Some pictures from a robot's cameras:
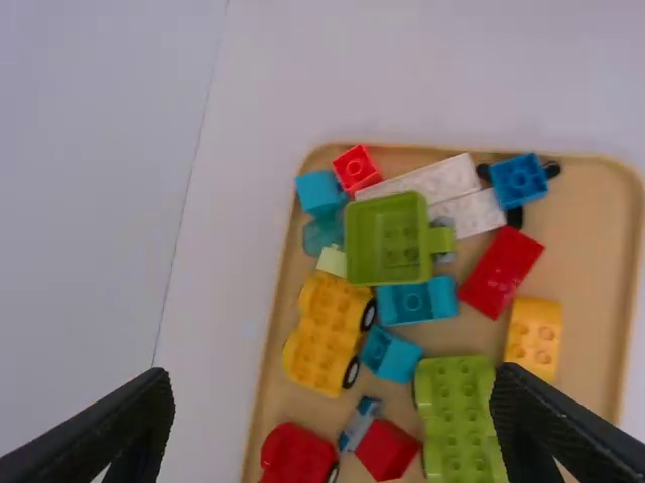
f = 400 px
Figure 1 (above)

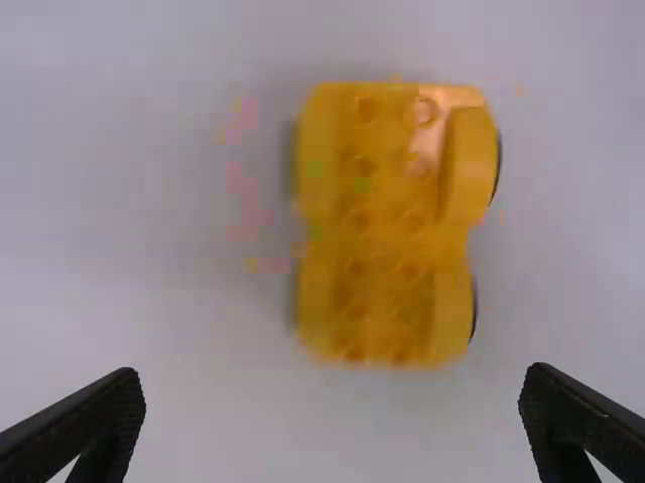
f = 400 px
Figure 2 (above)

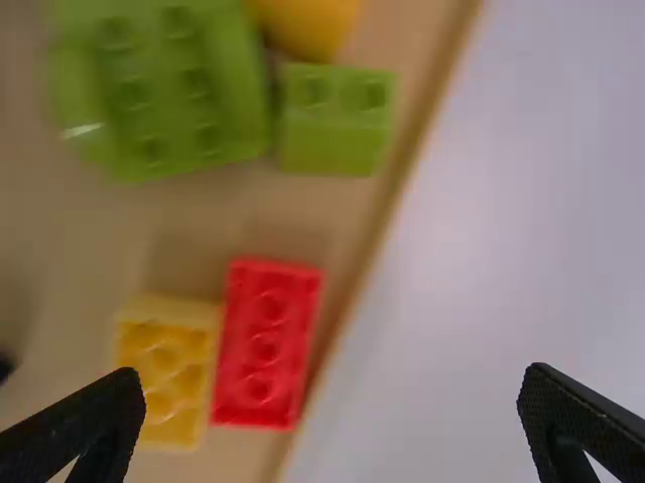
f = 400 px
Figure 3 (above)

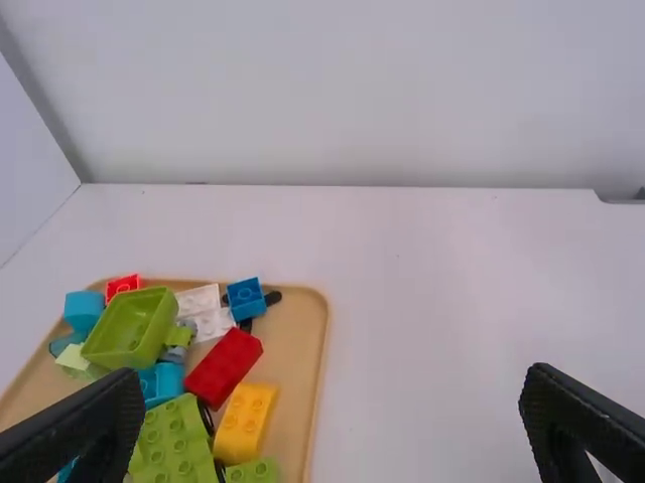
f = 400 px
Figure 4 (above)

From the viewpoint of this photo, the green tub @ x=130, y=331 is 35.3 cm away.
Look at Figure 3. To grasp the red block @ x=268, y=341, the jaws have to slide left.
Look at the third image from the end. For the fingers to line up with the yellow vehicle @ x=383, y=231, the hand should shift 1.5 cm right.
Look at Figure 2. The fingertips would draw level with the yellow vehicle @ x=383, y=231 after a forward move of 3.7 cm.
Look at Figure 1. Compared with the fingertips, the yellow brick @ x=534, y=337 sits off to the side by 14.0 cm right.
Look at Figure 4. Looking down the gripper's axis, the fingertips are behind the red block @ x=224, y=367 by 17.7 cm.
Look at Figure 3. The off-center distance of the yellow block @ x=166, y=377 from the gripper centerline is 5.7 cm left.
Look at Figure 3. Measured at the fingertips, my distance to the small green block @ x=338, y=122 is 7.6 cm.
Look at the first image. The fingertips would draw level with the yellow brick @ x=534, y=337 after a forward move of 14.4 cm.
